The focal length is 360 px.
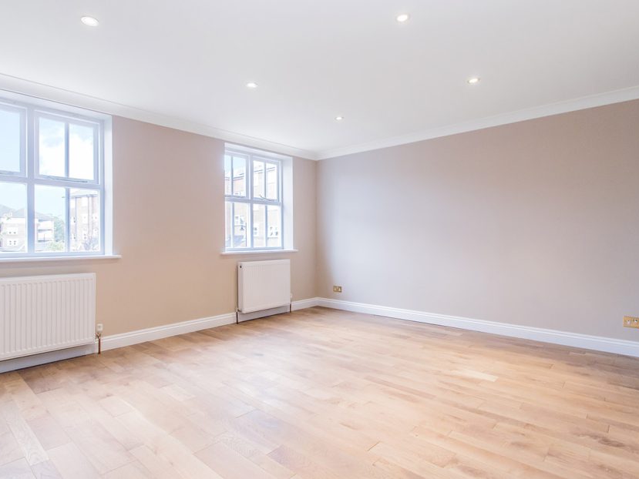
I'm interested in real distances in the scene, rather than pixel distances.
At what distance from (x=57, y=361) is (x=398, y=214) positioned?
4.52 m

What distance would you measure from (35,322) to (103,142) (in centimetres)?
198

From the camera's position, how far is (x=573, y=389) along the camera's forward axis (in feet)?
9.81

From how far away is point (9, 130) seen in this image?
3163 millimetres

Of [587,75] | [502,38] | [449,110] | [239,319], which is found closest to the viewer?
[502,38]

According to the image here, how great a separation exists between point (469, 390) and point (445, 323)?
215 cm

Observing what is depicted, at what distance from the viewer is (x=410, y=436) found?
2198 mm

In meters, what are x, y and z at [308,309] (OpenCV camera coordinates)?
(-0.20, 1.16, 5.96)

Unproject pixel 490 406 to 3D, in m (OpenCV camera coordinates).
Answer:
(1.19, 1.17, 2.64)

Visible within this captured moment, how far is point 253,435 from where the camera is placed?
2138 mm

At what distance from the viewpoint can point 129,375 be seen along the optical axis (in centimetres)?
298

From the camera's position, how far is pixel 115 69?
293cm

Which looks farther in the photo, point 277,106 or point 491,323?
point 491,323

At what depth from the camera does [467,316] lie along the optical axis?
4830 mm

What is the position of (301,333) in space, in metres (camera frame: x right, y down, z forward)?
(-0.23, 1.17, 4.47)

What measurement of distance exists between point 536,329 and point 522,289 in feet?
1.51

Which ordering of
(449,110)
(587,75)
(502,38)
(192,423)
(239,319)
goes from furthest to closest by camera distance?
(239,319) → (449,110) → (587,75) → (502,38) → (192,423)

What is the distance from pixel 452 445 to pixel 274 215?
440cm

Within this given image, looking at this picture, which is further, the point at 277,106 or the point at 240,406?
the point at 277,106

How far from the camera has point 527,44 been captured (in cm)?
281

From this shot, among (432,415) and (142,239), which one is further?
(142,239)

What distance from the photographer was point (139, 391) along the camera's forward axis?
105 inches

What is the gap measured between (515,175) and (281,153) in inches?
128
